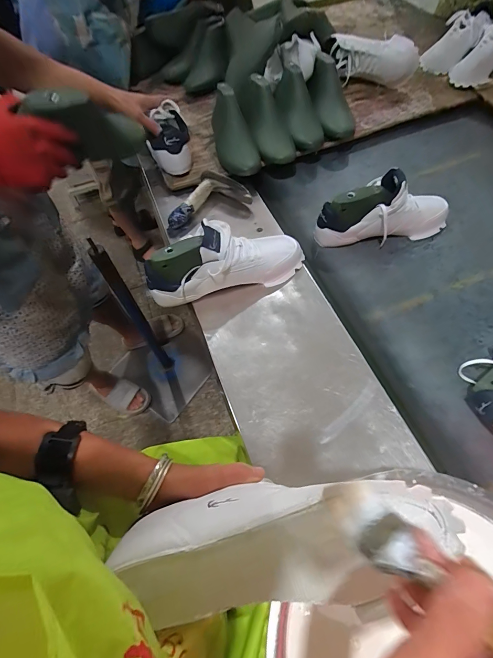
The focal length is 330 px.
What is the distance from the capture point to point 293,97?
0.787 meters

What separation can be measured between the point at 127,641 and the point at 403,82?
1.272 meters

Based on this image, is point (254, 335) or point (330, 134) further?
point (330, 134)

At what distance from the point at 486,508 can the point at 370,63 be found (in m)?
1.083

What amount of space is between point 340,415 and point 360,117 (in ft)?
2.673

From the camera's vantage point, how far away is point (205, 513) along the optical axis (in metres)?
0.293

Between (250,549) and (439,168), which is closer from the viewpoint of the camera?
(250,549)

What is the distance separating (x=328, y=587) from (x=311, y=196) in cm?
78.3

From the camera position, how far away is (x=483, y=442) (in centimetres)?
49.9

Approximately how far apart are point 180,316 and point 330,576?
126.4 centimetres

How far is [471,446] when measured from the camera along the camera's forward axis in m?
0.499

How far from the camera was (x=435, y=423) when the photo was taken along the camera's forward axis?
52.2cm

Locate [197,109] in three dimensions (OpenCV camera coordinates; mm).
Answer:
(-140, -633, 941)

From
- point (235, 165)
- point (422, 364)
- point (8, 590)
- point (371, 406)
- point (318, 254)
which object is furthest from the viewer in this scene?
point (235, 165)

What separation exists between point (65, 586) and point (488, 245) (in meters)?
0.860

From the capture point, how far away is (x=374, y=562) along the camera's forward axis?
0.642ft

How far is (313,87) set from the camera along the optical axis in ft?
2.709

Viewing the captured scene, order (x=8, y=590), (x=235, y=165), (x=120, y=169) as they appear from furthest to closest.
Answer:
(x=120, y=169) > (x=235, y=165) > (x=8, y=590)

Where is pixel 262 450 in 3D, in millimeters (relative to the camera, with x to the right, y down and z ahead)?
(24, 183, 487)

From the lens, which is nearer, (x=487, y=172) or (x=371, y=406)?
(x=371, y=406)

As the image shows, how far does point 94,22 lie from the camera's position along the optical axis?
894 millimetres

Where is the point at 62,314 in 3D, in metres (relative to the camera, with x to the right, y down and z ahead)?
(-0.435, -0.035, 0.767)

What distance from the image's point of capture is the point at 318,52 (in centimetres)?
87.3
